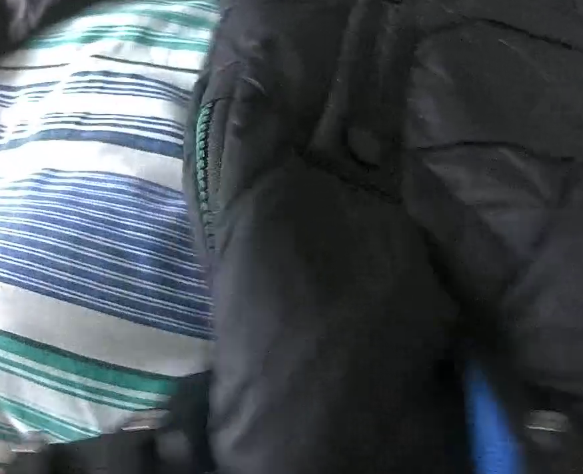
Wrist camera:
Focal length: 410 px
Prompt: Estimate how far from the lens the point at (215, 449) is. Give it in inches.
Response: ~3.0 inches

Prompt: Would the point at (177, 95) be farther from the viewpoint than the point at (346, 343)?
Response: yep

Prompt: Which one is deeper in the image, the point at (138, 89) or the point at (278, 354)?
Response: the point at (138, 89)

